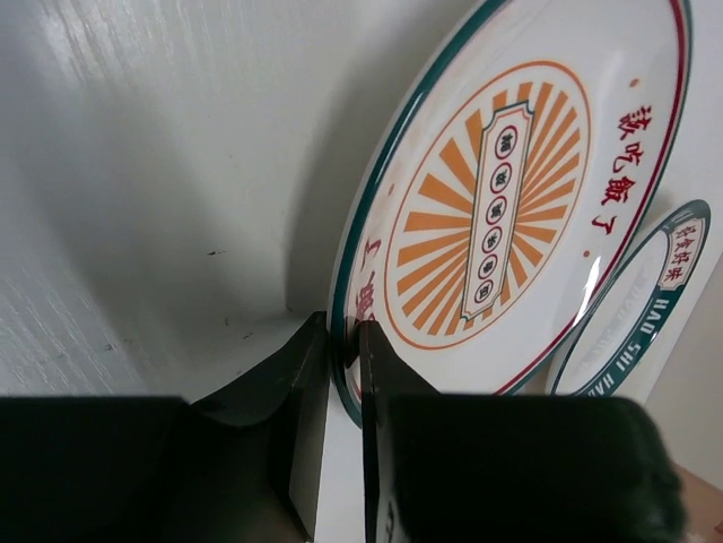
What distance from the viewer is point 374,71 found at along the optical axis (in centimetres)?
12.1

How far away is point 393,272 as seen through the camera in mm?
157

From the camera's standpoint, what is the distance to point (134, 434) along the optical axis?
33 millimetres

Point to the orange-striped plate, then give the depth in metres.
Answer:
(497, 204), 0.178 metres

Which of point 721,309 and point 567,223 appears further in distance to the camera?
point 721,309

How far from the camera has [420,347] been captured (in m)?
0.19

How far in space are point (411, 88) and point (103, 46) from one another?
0.08m

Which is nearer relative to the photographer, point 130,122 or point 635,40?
point 130,122

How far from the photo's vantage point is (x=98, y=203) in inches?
3.75

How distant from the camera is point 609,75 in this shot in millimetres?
179

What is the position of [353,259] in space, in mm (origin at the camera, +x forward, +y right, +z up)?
(132, -3, 5)

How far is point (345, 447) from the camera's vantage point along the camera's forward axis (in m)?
0.20

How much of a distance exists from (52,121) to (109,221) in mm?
23

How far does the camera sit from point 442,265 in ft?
0.57

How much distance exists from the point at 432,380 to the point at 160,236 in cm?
14.9

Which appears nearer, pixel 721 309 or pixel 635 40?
pixel 635 40

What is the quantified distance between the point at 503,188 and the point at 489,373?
12.0cm

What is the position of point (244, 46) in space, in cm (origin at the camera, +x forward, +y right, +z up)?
(9.8, -2.6, 5.1)
